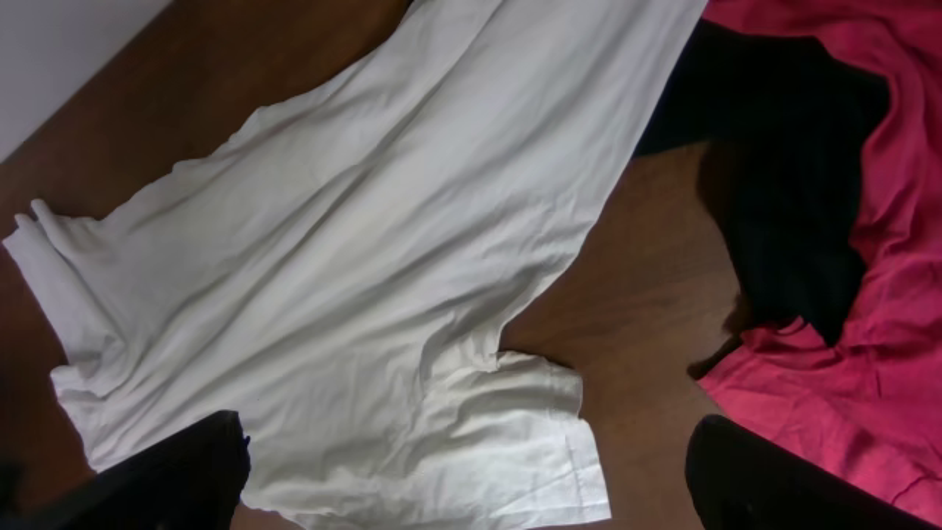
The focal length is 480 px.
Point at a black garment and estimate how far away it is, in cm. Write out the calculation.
Pixel: (760, 93)
Edges: (734, 266), (799, 39)
Span in pixels = sqrt((799 - 734)^2 + (266 - 39)^2) = 236 px
Physical span ≈ 14.6 cm
Depth = focal length * physical span / span in pixels = 480 * 14.6 / 236 = 29.7 cm
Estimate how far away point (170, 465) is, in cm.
7.1
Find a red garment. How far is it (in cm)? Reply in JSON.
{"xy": [842, 402], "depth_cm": 30.6}
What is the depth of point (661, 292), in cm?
35.0
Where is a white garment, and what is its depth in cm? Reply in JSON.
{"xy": [296, 289], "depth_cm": 42.0}
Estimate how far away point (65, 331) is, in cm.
50.2
